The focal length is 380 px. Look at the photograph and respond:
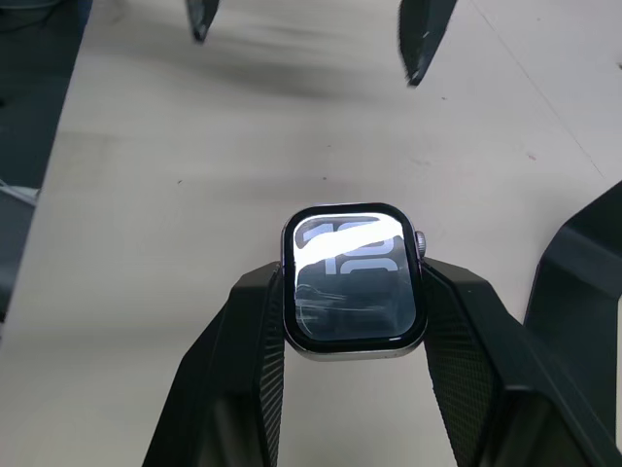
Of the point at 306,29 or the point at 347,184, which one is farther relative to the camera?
the point at 306,29

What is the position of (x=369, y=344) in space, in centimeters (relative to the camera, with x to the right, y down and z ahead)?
(1.3, 2.5, 8.4)

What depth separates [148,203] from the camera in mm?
199

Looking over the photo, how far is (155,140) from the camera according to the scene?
225 millimetres

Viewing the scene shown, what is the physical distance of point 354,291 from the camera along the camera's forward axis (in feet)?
0.290

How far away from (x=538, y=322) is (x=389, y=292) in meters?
0.165

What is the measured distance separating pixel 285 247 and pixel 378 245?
0.90 inches

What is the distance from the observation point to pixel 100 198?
19.5 cm

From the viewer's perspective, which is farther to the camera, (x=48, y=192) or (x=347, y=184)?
(x=347, y=184)

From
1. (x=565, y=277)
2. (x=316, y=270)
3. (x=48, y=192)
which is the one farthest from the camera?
(x=565, y=277)

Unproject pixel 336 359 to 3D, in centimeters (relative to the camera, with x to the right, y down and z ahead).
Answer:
(0.6, 3.1, 9.1)

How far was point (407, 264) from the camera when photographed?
0.298ft

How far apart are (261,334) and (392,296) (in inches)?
1.35

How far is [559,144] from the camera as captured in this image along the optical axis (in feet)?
1.077

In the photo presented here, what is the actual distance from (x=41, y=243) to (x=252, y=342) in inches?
6.27

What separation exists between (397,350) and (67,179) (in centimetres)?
19.1

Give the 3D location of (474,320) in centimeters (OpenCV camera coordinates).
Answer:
(2.9, 1.6, 6.7)

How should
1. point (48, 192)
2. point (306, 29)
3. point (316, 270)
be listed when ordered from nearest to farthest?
point (316, 270), point (48, 192), point (306, 29)

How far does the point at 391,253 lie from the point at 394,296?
0.034 feet

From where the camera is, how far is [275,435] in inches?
2.84

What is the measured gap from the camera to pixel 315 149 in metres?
0.250

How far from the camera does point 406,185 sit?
251 mm

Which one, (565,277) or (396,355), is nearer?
(396,355)
